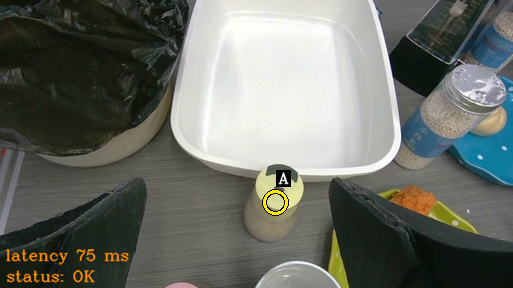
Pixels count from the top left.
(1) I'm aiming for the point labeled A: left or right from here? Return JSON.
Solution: {"result": "right"}
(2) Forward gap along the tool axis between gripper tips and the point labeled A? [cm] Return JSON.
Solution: {"result_cm": 6.4}
